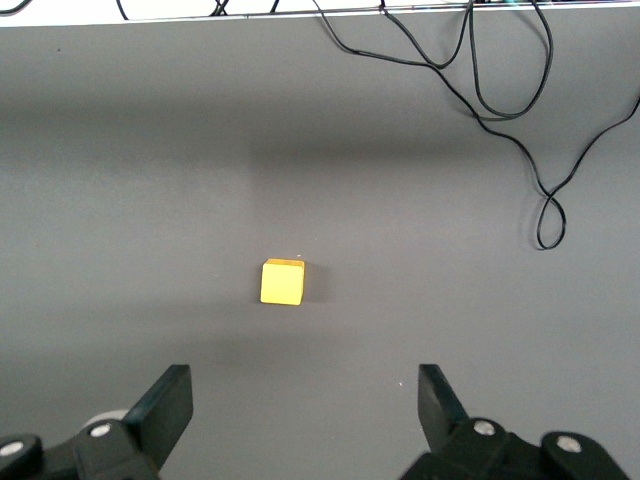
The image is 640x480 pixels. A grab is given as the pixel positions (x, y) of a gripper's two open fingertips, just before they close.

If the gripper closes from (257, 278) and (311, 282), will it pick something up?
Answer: Yes

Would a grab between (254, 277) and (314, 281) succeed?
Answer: Yes

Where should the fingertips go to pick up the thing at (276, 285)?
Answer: [[257, 278], [311, 282]]

